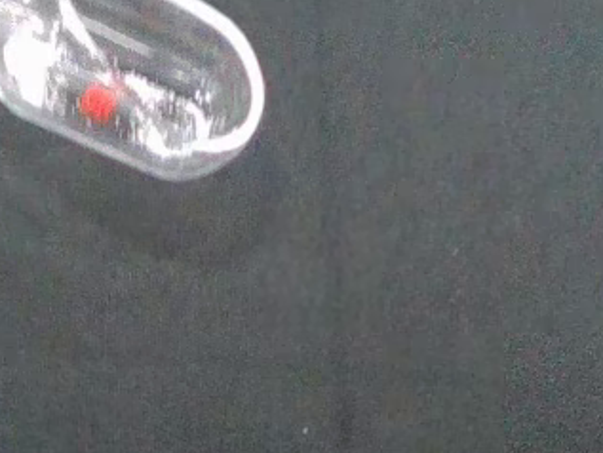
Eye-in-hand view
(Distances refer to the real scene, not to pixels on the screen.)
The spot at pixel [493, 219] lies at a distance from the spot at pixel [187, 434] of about 9.1 centimeters.
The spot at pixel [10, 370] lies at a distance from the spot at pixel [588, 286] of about 13.1 centimeters.
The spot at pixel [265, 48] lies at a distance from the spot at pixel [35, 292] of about 8.3 centimeters.
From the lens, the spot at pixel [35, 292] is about 22.6 centimeters away.
